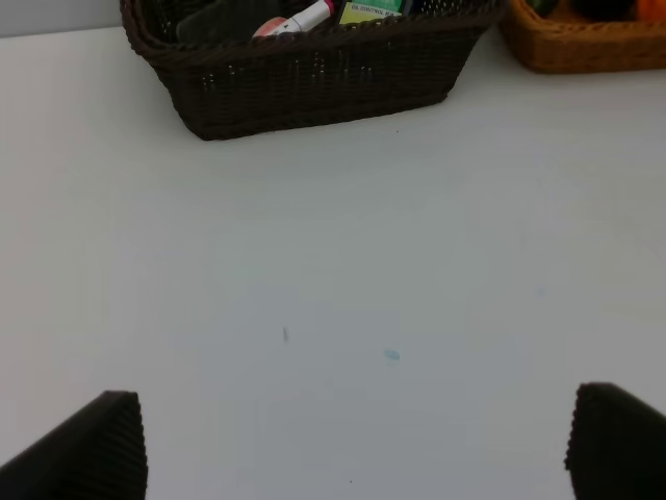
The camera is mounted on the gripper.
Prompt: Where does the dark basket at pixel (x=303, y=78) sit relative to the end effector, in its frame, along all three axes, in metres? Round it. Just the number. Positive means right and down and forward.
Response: (-0.03, -0.01, +0.41)

